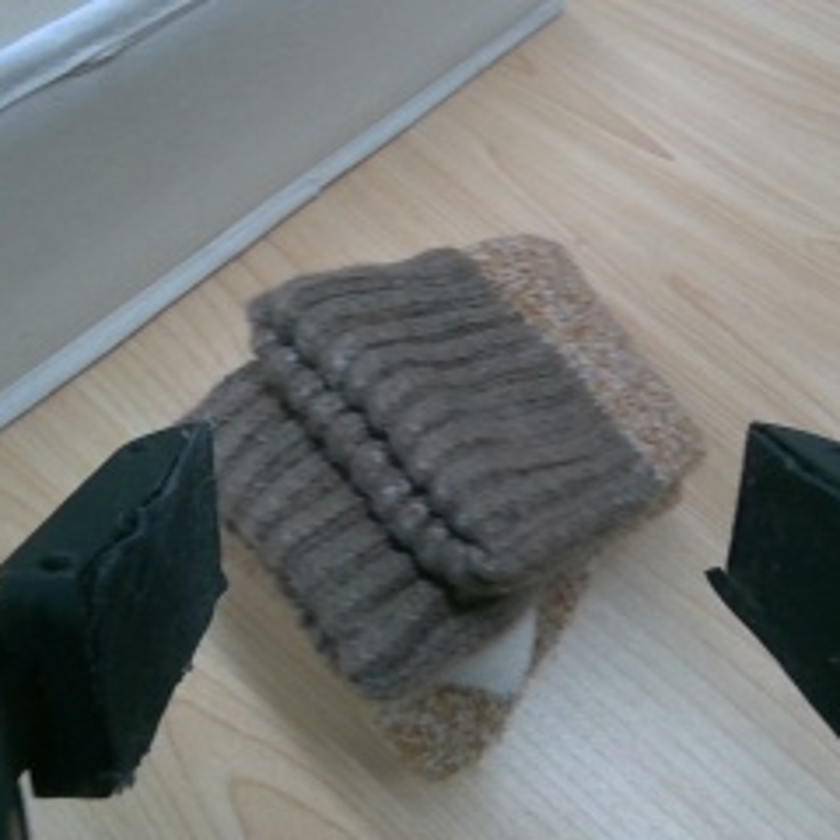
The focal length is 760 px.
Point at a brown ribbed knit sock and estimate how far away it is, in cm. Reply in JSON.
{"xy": [453, 428], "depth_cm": 15.3}
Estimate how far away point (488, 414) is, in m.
0.17
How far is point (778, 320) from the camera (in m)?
0.28
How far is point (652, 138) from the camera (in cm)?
31.5
